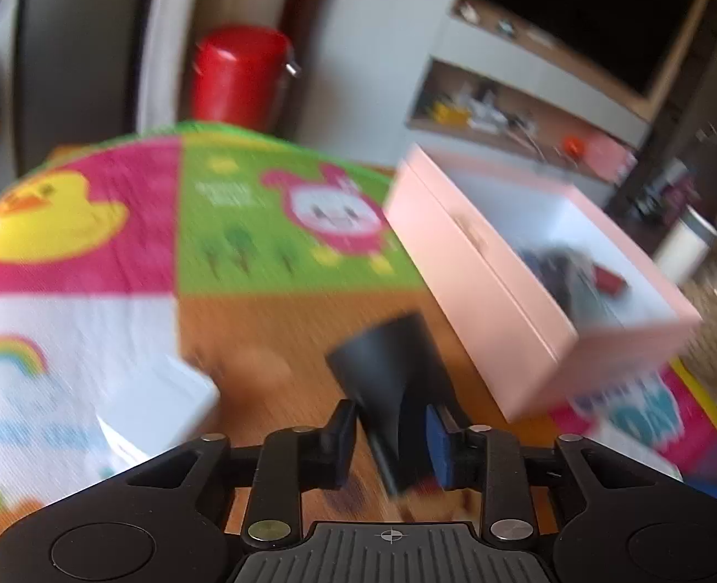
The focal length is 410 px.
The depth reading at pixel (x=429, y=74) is 1.787 m.
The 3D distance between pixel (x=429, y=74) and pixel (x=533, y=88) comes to 0.525 m.
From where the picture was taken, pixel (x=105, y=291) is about 0.193 m away.
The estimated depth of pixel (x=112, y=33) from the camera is 0.723 m.
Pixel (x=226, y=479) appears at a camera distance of 0.083 m.
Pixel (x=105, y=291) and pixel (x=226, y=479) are 0.161 m apart.
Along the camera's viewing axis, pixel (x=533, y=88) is 1.732 m out.
